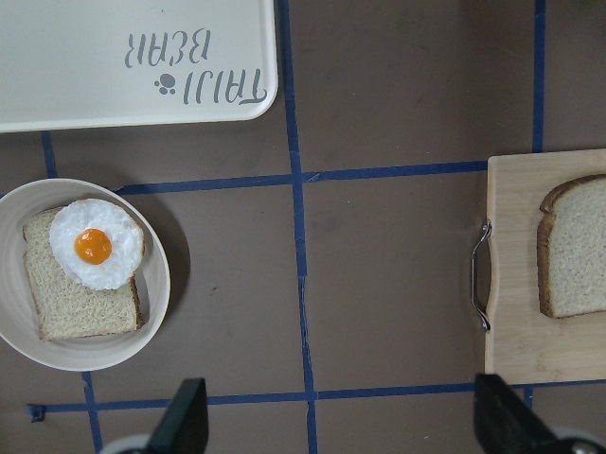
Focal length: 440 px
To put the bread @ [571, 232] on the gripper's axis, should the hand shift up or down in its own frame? It's up.
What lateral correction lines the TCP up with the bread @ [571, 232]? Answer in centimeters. About 24.2 cm right, I think.
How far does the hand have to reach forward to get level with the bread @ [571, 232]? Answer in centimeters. Still 26.4 cm.
